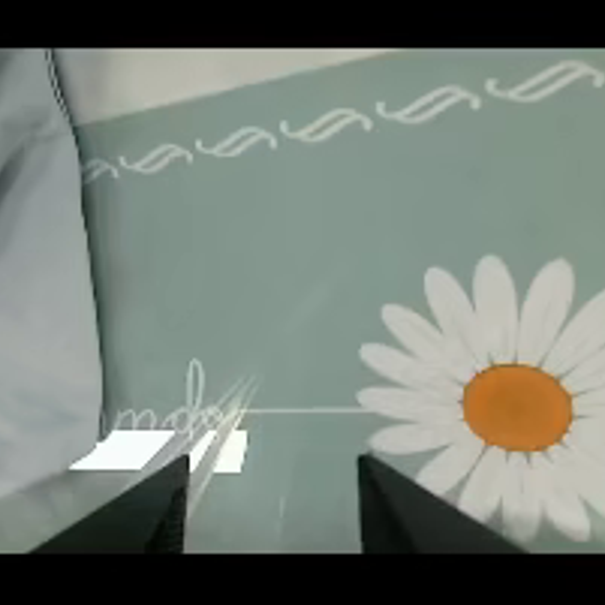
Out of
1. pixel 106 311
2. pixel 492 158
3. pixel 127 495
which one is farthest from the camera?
pixel 106 311

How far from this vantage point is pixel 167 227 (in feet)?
0.959

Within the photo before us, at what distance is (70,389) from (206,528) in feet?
0.333

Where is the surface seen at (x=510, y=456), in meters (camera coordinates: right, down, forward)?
(0.083, 0.062, 0.279)

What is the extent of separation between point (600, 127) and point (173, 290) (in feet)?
0.579

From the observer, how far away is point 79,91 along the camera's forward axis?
281mm

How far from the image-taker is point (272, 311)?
11.47 inches

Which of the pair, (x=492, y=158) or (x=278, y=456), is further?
(x=278, y=456)

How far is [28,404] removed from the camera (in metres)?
0.364

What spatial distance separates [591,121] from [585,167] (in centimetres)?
1.4

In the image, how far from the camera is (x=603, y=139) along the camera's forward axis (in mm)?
226

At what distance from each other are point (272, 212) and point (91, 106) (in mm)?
86

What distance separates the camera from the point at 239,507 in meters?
0.343

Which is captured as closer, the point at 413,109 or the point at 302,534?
the point at 413,109

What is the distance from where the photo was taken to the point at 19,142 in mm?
301

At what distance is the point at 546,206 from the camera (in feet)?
0.785

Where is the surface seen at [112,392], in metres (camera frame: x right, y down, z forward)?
(-0.095, 0.045, 0.341)

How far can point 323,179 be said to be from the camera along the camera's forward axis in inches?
10.28

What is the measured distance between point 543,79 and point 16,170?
0.720 ft

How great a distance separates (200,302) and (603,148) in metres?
0.166

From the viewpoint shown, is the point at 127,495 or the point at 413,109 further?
the point at 413,109

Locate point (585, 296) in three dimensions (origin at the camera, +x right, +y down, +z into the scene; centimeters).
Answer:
(9.8, -0.2, 24.6)

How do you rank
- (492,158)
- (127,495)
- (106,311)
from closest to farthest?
(127,495) → (492,158) → (106,311)
